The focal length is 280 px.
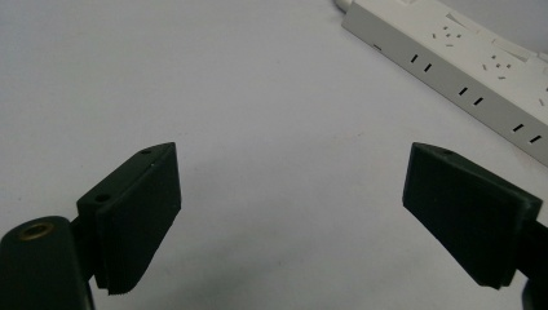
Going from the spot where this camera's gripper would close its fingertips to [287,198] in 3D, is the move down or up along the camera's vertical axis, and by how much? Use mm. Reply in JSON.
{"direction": "down", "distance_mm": 21}

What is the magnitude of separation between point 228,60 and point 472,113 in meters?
0.190

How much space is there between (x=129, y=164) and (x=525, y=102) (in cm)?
25.2

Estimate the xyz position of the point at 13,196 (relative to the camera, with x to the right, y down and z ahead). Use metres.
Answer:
(-0.114, 0.018, 0.122)

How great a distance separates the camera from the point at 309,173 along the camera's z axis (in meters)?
0.159

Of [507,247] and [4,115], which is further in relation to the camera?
[4,115]

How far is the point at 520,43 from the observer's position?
0.991 feet

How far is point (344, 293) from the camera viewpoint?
0.128 m

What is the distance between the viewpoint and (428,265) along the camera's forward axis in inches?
5.67

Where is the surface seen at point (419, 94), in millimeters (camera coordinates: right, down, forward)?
(113, -47, 218)

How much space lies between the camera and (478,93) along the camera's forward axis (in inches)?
8.12

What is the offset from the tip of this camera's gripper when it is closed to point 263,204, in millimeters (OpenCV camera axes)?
(-16, 23, 31)

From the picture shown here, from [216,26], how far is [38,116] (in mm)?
131

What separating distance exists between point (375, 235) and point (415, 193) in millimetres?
57

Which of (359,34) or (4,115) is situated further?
(359,34)

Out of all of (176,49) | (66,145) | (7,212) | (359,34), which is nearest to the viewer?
(7,212)

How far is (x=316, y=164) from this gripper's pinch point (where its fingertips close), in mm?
53

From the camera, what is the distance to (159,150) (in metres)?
0.087

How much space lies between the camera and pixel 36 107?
0.481 ft

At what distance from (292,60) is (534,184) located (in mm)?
189

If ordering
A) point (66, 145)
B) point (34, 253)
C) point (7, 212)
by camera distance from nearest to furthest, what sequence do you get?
point (34, 253), point (7, 212), point (66, 145)

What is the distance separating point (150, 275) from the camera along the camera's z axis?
0.116m

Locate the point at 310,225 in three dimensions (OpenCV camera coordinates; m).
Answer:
(0.019, 0.036, 0.142)

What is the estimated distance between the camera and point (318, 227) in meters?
0.142

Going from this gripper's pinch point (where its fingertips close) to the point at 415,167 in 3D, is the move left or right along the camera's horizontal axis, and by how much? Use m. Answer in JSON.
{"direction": "right", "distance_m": 0.039}

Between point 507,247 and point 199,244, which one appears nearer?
point 507,247
